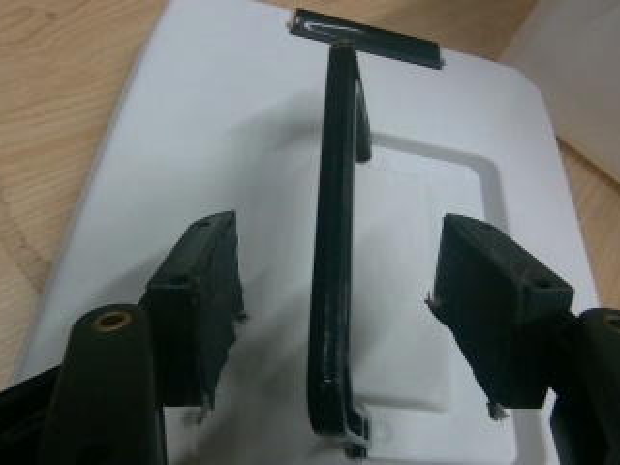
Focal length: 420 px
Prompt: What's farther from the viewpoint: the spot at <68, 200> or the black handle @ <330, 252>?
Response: spot at <68, 200>

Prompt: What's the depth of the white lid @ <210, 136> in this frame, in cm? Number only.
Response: 14.1

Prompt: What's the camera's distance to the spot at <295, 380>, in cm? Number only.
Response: 11.5

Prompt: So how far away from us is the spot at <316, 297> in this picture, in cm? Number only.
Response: 8.1

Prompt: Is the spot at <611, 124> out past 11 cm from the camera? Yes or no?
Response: yes

